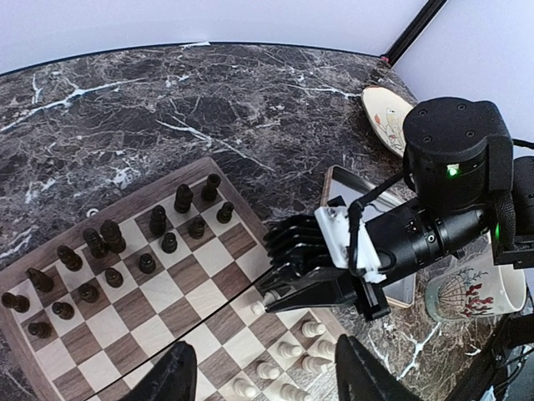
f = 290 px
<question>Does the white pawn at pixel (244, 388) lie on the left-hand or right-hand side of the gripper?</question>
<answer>Left</answer>
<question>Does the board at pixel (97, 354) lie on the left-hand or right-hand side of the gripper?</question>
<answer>Left</answer>
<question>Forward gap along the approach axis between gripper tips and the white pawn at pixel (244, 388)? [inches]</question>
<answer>Approximately 2.7 inches</answer>
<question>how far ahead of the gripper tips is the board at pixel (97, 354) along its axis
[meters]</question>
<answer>Approximately 0.062 meters</answer>
